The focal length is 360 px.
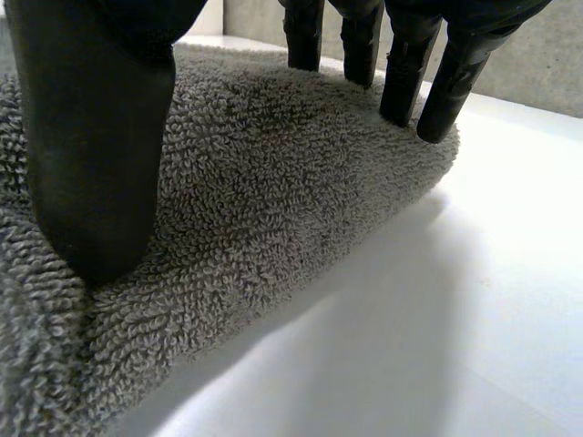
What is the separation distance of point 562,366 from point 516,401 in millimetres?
28

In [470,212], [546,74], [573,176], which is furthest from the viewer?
[546,74]

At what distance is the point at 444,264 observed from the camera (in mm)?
169

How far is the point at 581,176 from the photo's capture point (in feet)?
0.963

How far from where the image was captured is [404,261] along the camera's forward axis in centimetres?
16.8

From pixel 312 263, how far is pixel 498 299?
82 mm

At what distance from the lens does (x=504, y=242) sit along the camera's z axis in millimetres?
192

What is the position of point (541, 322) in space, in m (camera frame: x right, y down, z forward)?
(0.101, 0.043, 0.142)

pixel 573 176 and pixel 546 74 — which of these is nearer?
pixel 573 176

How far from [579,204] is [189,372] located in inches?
10.84

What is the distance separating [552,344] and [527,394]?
3.0cm

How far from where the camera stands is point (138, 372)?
0.087 meters

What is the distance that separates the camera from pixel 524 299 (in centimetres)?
15.3

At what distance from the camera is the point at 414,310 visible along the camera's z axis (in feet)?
0.466

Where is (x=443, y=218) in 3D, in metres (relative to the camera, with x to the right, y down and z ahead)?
(0.090, 0.002, 0.207)

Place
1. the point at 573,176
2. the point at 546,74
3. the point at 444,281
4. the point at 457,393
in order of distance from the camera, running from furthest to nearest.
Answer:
the point at 546,74
the point at 573,176
the point at 444,281
the point at 457,393

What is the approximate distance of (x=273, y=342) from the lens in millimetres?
124

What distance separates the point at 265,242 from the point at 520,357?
3.91 inches

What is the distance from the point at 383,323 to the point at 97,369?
0.096m

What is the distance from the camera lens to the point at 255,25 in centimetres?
80.9

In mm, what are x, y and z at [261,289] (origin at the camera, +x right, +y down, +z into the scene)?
(-8, 24, 115)

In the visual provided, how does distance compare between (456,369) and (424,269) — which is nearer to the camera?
(456,369)

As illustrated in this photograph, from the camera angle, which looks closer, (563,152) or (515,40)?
(563,152)
